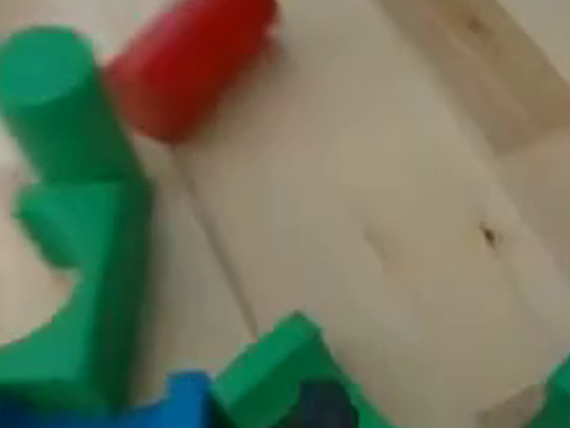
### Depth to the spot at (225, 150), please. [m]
0.281 m.

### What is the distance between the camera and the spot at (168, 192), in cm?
27.4 cm.

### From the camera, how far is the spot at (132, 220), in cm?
24.8 cm.

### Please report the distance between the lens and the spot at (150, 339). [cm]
24.3 cm.

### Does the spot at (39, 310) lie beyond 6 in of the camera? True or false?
True.

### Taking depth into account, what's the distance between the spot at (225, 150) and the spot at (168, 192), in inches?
0.9 in.

